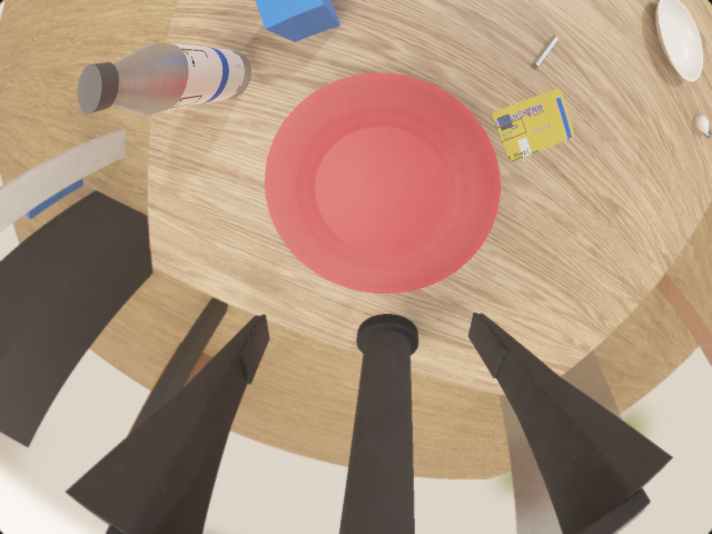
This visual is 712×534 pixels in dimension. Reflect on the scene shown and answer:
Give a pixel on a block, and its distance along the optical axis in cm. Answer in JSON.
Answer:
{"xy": [297, 17], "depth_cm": 13.4}

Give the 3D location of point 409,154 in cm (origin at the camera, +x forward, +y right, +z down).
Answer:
(24.1, 5.1, -10.7)

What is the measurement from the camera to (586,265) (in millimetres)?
282

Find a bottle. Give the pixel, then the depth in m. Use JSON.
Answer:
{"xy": [164, 79], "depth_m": 0.114}

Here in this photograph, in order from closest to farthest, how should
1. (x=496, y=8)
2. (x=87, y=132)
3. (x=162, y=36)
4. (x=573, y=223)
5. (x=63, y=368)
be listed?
(x=496, y=8), (x=573, y=223), (x=162, y=36), (x=63, y=368), (x=87, y=132)

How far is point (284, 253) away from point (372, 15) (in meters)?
0.280

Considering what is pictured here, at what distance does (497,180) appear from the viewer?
9.05 inches

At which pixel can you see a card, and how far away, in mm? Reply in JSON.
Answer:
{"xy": [533, 125], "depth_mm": 205}

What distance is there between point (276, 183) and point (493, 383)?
498 millimetres

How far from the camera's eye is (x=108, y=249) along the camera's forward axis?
3.217ft

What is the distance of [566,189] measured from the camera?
23.4 cm

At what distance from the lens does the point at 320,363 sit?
5.827ft

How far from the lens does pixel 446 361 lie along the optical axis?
418mm

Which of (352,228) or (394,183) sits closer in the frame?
(394,183)

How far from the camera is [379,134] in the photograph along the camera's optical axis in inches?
9.21

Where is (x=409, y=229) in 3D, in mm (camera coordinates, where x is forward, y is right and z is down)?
(288, 58, -40)

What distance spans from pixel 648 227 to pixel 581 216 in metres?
0.148

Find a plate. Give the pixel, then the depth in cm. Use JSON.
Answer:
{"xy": [382, 183], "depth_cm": 26.2}

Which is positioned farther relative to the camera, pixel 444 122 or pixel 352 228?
pixel 352 228

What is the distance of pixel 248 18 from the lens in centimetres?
17.4

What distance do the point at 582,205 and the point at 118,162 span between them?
186.8cm
